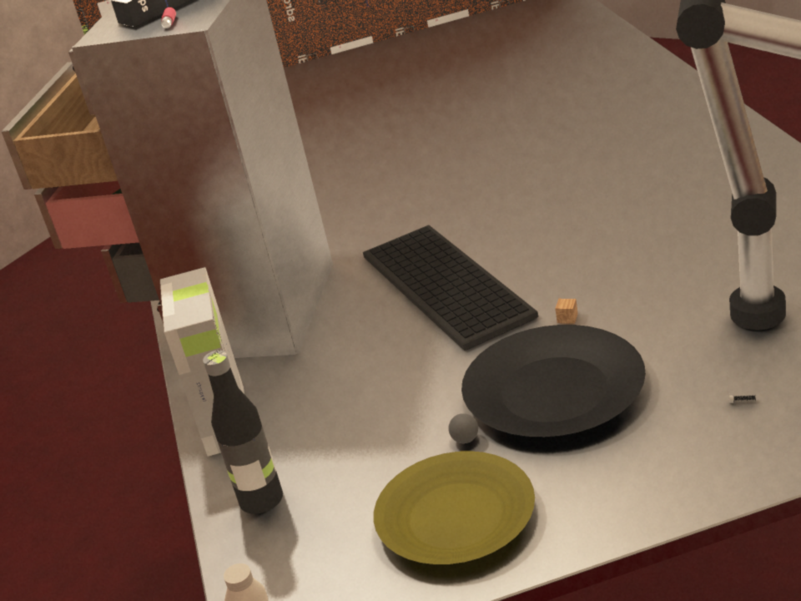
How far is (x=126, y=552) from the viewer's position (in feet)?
8.761

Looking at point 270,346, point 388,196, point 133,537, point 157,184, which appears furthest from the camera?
point 133,537

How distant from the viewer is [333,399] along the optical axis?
1.791 metres

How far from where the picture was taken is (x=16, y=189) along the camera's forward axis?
153.70 inches

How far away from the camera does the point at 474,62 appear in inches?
108.54

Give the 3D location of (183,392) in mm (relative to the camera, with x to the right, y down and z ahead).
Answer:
(-330, 140, 1877)

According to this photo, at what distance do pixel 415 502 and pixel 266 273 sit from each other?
0.454m

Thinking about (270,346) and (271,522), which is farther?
(270,346)

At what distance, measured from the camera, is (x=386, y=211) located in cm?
224.3

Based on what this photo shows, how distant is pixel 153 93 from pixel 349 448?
1.818ft

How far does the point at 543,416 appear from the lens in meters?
1.661

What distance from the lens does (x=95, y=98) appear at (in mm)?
1711

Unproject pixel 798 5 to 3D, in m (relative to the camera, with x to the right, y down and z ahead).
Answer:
(1.325, -0.981, 4.113)

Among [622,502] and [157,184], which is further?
[157,184]

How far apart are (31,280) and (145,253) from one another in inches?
82.84

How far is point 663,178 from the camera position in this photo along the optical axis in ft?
7.070

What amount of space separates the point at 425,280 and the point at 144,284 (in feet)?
1.447
